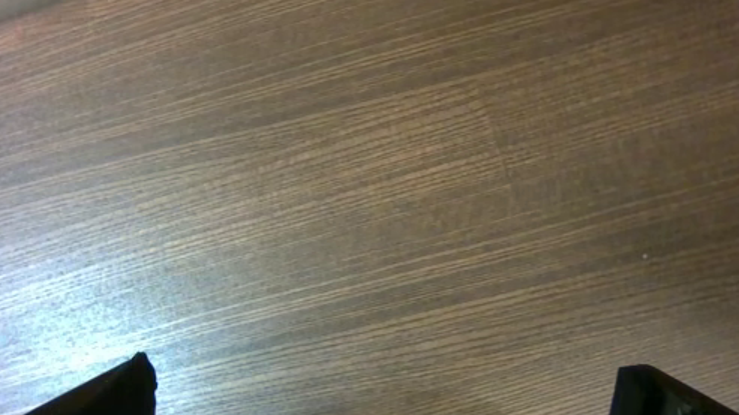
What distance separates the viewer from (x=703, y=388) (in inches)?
9.05

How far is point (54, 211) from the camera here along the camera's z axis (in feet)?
0.979

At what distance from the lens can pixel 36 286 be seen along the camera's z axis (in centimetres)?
29.5

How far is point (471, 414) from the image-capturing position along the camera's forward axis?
24.6 centimetres

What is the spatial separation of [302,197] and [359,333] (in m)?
0.081

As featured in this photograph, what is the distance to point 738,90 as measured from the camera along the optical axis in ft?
0.795

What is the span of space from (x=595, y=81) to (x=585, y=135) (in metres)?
0.030

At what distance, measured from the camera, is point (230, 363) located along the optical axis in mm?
270

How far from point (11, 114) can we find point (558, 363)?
354 millimetres

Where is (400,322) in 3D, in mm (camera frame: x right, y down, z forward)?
(17, 61, 257)

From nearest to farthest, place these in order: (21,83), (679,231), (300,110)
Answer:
(679,231), (300,110), (21,83)

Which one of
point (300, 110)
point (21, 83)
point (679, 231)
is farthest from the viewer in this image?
point (21, 83)

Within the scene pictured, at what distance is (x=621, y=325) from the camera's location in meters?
0.239

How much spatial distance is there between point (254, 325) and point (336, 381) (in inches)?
2.15

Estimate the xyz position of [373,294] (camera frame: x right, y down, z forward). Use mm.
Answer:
(3, 47, 261)

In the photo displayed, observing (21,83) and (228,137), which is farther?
(21,83)

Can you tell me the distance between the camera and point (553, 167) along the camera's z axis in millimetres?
253

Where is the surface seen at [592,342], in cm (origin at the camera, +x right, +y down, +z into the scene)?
(11.3, 6.8, 24.1)

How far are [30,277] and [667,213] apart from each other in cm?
36.1

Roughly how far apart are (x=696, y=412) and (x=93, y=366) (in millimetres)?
302

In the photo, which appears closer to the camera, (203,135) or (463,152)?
(463,152)

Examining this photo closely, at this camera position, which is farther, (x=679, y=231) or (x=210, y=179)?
(x=210, y=179)

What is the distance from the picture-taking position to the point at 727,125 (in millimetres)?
242
